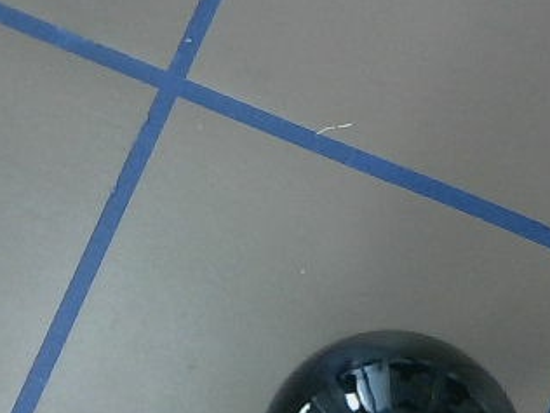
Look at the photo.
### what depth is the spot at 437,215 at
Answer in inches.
15.6 in

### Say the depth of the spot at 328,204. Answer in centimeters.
40.1 cm

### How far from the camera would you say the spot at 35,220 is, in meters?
0.414 m

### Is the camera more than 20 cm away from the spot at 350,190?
yes

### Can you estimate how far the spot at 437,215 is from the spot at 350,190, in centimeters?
4.5 cm

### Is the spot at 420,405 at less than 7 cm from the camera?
no

